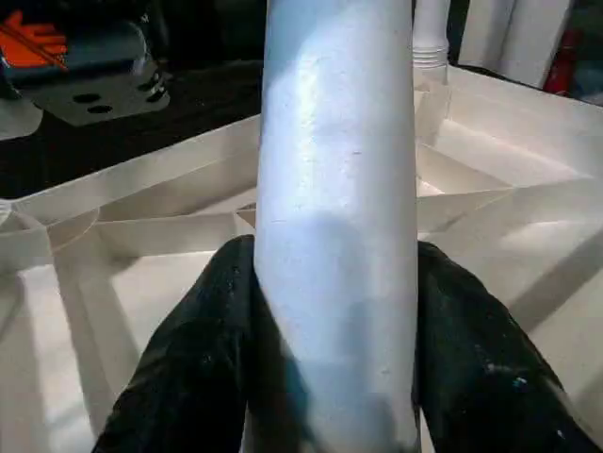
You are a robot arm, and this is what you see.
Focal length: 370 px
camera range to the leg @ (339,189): 82 millimeters.
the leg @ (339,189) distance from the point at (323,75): 27 millimeters.
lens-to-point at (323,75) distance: 86 millimeters.
